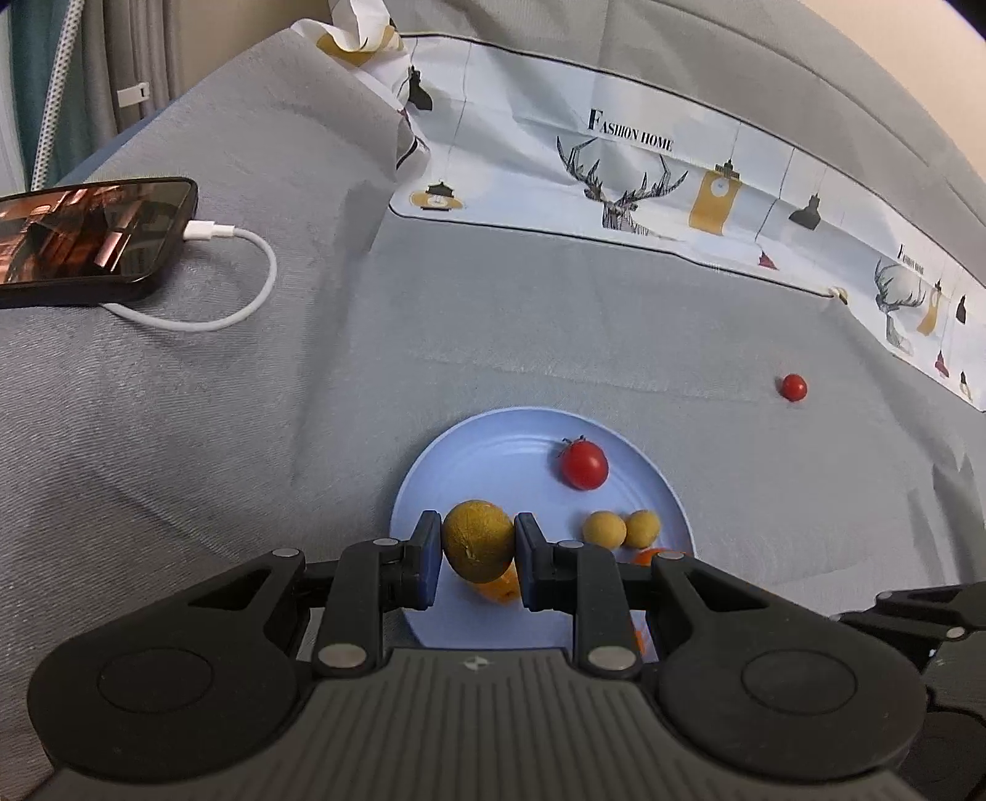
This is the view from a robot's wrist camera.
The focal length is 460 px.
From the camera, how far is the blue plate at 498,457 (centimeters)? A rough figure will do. It's about 30cm away.
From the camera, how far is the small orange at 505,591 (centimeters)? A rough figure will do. It's about 23cm away.
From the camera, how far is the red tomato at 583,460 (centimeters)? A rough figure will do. It's about 29cm away.
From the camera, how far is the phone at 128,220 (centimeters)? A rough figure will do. It's about 14cm away.
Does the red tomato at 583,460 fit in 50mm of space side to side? Yes.
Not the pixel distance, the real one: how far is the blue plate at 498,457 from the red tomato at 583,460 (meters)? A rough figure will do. I'd say 0.06m.
